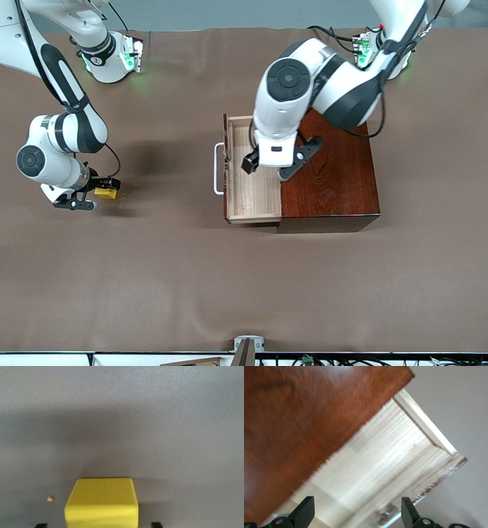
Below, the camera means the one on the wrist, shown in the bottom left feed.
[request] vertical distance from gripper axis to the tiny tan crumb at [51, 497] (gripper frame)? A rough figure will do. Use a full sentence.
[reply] In the wrist camera image, the vertical offset of the tiny tan crumb at [51, 497] from the gripper's pointing line is 2 cm up.
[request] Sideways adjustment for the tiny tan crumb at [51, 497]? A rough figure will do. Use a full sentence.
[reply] Centering the tool tip on the tiny tan crumb at [51, 497] calls for a sideways translation of 5 cm left.
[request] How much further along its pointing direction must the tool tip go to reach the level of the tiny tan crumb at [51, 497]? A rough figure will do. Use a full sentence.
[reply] The remaining forward travel before the fingers are even with the tiny tan crumb at [51, 497] is 2 cm.
